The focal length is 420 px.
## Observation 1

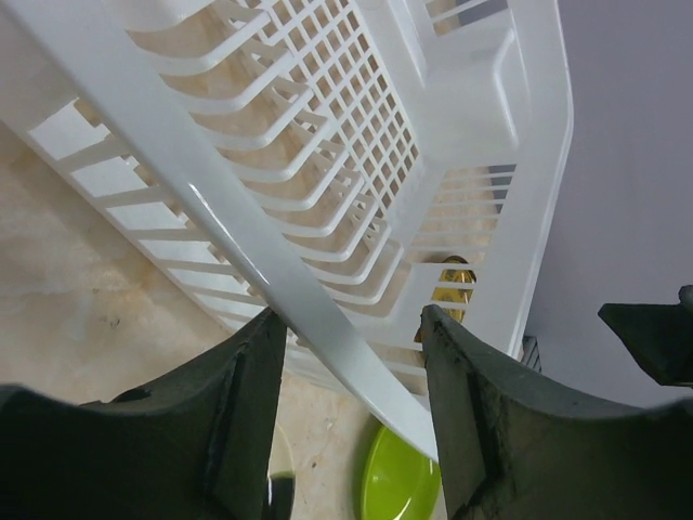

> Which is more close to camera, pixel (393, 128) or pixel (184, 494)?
pixel (184, 494)
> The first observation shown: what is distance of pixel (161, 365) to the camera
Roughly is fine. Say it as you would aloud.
two hundred forty-four millimetres
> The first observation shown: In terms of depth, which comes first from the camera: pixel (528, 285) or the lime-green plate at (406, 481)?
pixel (528, 285)
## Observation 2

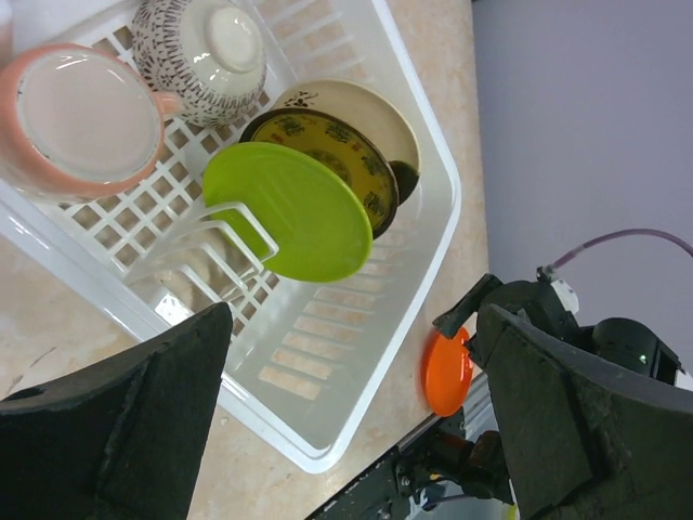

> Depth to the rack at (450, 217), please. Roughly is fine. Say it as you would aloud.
four hundred twenty-nine millimetres
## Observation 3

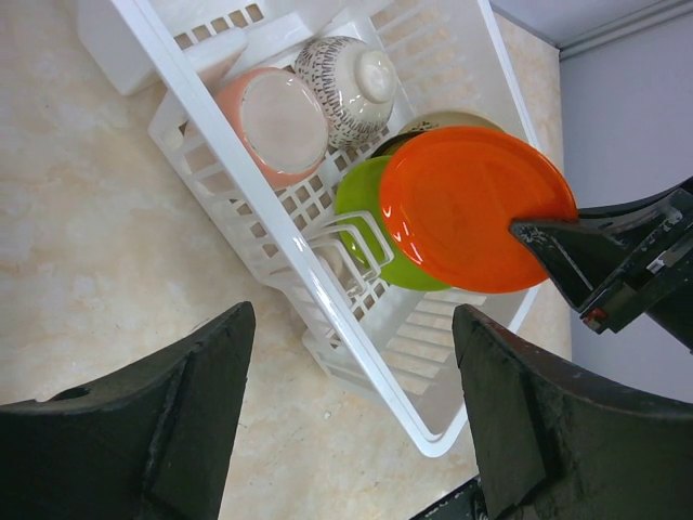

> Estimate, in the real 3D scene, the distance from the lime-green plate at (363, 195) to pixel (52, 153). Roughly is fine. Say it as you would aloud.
two hundred forty-five millimetres
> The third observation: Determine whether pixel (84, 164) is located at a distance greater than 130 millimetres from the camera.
yes
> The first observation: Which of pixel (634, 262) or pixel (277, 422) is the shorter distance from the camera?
pixel (277, 422)
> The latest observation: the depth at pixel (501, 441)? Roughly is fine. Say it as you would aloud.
one hundred one millimetres
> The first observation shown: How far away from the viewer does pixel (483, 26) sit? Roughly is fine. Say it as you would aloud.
four hundred two millimetres
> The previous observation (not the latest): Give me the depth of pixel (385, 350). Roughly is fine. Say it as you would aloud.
three hundred fifty-nine millimetres
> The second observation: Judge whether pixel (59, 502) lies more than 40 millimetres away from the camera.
yes
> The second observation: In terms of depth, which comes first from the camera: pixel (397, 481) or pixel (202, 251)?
pixel (202, 251)
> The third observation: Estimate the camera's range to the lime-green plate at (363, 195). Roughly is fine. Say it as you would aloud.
four hundred millimetres
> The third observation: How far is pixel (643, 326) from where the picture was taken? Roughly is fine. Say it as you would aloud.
seven hundred sixty-nine millimetres
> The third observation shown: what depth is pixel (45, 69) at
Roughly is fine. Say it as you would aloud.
two hundred eighty-nine millimetres
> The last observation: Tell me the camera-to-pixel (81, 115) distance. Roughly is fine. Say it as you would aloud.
three hundred two millimetres
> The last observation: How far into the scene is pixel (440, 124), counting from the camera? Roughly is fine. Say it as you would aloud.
four hundred twenty-four millimetres
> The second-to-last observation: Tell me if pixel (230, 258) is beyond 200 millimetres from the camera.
yes
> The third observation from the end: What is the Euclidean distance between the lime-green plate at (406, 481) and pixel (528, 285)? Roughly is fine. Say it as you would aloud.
two hundred sixty millimetres
